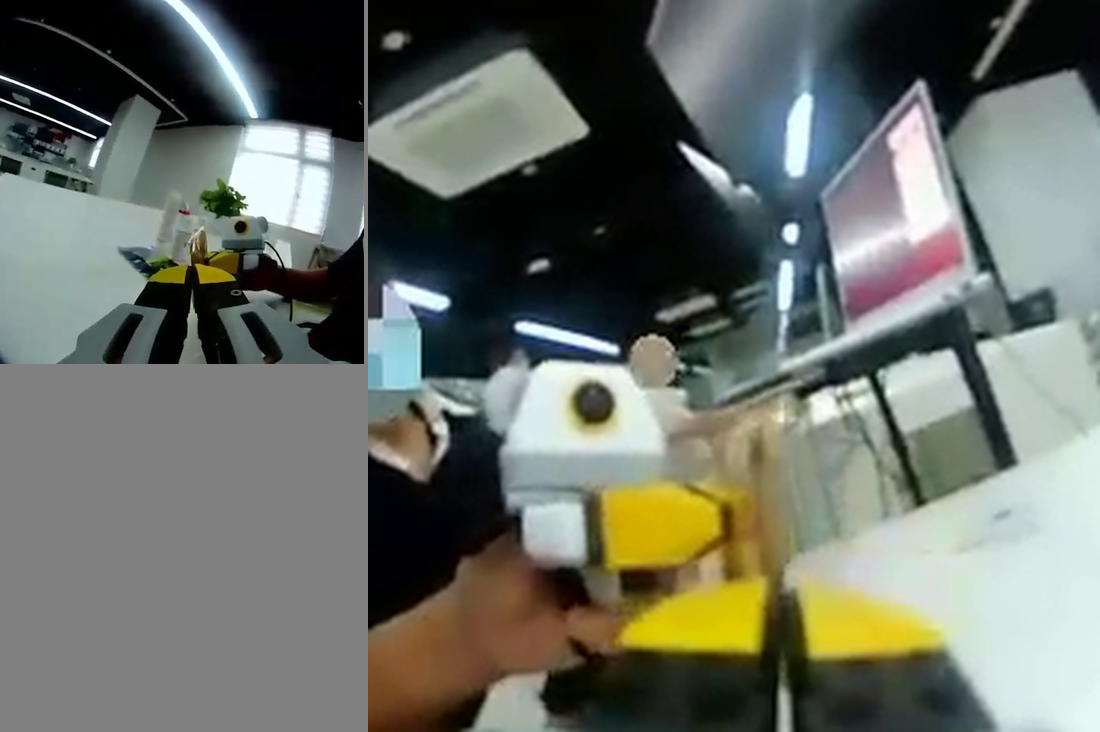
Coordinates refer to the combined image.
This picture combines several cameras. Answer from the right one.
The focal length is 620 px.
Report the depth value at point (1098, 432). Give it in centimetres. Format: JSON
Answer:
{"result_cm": 52.3}
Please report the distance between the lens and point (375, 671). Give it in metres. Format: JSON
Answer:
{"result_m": 0.308}
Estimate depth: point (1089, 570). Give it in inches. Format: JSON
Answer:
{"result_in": 10.9}
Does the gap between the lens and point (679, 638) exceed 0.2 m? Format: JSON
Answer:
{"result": false}
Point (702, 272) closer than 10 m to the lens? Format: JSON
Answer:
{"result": true}
